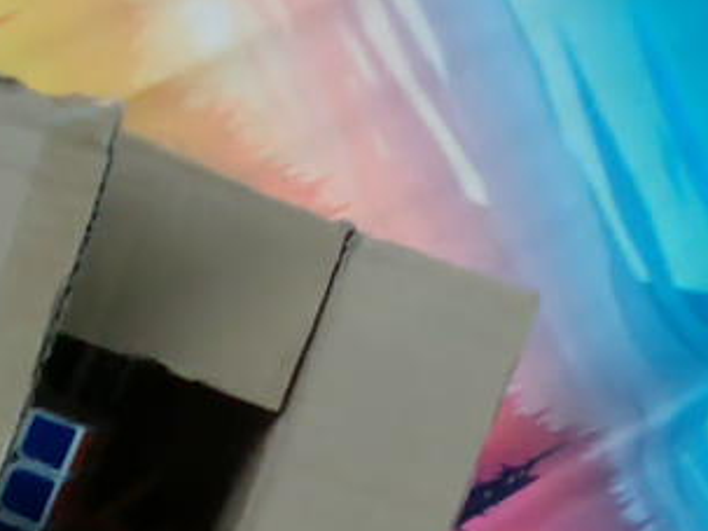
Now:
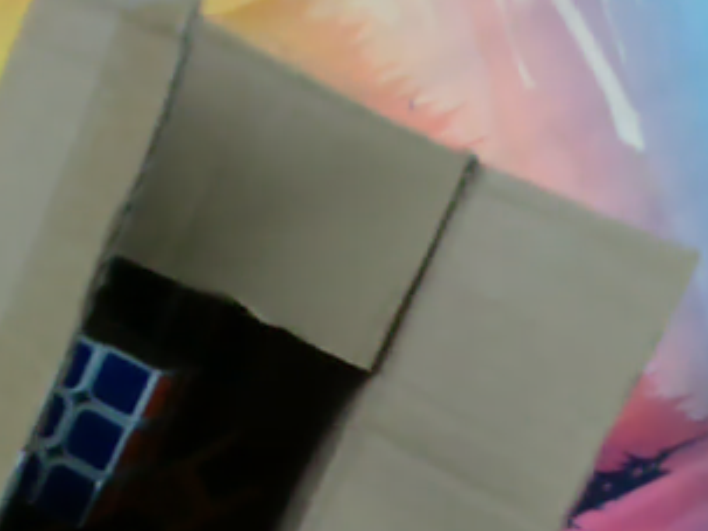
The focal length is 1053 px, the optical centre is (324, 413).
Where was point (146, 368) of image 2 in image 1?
[71, 426]
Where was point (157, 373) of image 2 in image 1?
[82, 429]
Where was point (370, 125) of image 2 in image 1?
[261, 204]
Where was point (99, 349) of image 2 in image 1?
[30, 412]
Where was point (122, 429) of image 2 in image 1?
[53, 483]
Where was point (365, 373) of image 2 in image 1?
[274, 414]
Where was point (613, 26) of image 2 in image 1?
[452, 97]
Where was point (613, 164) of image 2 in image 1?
[464, 216]
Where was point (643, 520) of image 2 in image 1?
[519, 525]
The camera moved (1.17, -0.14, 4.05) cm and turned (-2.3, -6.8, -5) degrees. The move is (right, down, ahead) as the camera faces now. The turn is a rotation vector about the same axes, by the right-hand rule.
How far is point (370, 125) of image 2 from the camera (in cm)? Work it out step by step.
Same point in image 1: (261, 204)
Lens distortion: small
Corrected for the turn = (261, 204) rotated by (2.3, 6.8, 5) degrees = (406, 160)
Disparity in x = 406 - 370 = 36 px
Pixels from centre = 406 - 324 = 82 px
Depth = (focal length * move right - pixels from centre * move ahead) / disparity = (1053 * 1.17 - 82 * 4.05) / 36 = (1232.01 - 332.1) / 36 = 899.91 / 36 = 25.0 cm
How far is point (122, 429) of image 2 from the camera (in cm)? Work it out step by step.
Same point in image 1: (53, 483)
Lens distortion: small
Corrected for the turn = (53, 483) rotated by (2.3, 6.8, 5) degrees = (180, 422)
Disparity in x = 180 - 122 = 58 px
Pixels from centre = 180 - 324 = -144 px
Depth = (focal length * move right - pixels from centre * move ahead) / disparity = (1053 * 1.17 - (-144) * 4.05) / 58 = (1232.01 - (-583.2)) / 58 = 1815.21 / 58 = 31.3 cm
